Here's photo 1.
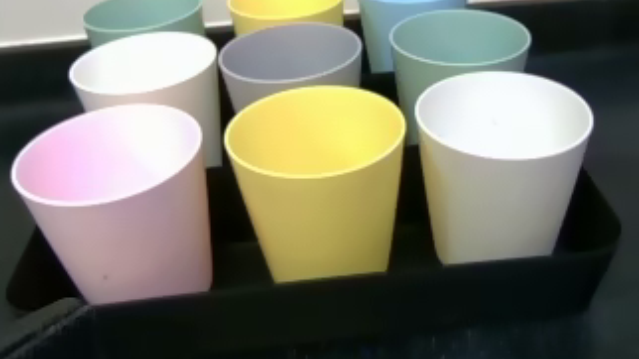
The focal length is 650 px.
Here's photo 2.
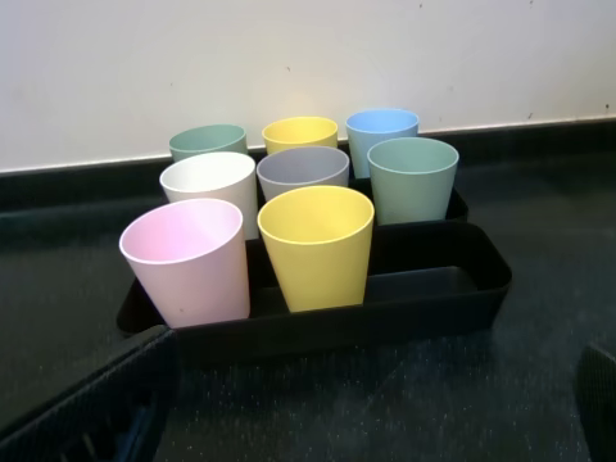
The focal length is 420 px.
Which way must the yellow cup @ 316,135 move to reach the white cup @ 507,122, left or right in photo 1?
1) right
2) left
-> 1
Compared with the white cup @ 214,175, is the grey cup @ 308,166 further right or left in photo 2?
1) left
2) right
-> 2
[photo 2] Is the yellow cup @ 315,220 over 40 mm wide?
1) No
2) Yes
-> 2
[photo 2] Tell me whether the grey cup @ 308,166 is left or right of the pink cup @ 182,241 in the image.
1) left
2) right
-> 2
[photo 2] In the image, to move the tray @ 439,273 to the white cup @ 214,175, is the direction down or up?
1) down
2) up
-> 2
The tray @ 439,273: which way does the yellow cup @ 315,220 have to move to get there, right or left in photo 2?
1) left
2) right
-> 2
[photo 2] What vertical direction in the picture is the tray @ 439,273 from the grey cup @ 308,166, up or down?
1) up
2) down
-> 2
